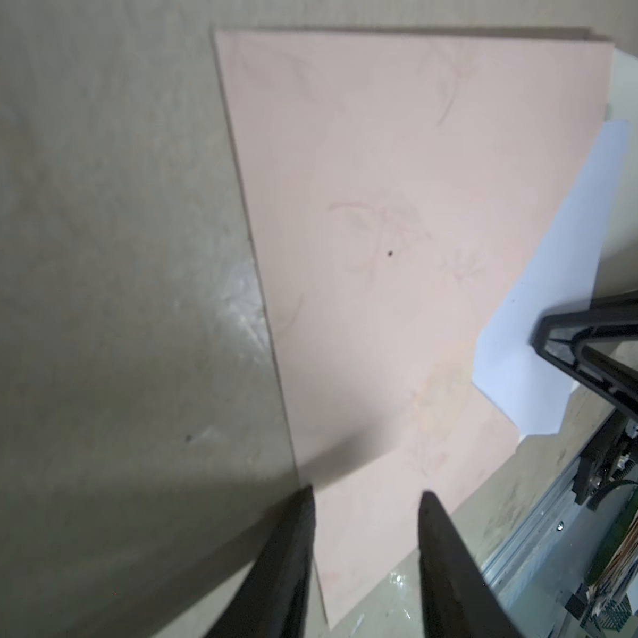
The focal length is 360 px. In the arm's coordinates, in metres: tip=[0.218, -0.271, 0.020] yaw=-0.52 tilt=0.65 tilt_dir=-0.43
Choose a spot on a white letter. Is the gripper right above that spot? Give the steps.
White letter: pixel (553, 309)
Spot straight below the gripper: (337, 485)
Error right in the picture ≈ 0.098 m
Error up in the picture ≈ 0.027 m
Picture right, in the arm's axes = (cos(yaw), sin(yaw)) = (cos(-0.52), sin(-0.52)) = (0.868, -0.497)
Picture up, in the arm's axes = (-sin(yaw), cos(yaw)) = (0.497, 0.868)
Move = error right × picture right + error up × picture up = 0.098 × (0.868, -0.497) + 0.027 × (0.497, 0.868) = (0.098, -0.025) m
Goal = tip + move = (0.218, -0.271) + (0.098, -0.025) = (0.316, -0.296) m
Length of the move = √(0.098² + (-0.025)²) = 0.101 m
Lined up (within 0.02 m)? 0.101 ≥ 0.02, so no
